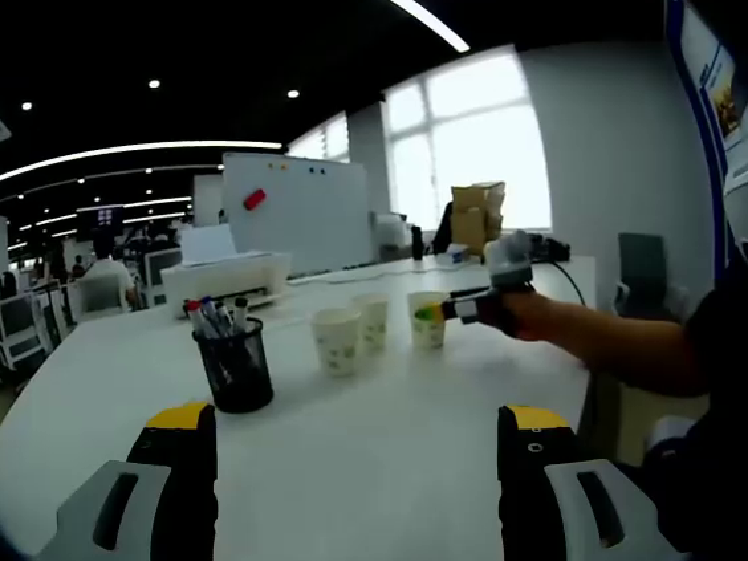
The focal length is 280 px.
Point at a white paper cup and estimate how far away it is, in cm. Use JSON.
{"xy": [333, 325], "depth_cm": 34.9}
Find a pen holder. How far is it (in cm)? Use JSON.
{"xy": [234, 358], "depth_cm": 27.9}
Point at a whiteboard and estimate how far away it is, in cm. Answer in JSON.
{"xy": [309, 218], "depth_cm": 138.5}
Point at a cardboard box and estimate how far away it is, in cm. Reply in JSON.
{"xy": [475, 219], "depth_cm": 151.0}
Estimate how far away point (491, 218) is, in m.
1.520
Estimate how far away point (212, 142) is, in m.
3.466
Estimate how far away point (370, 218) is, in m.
1.670
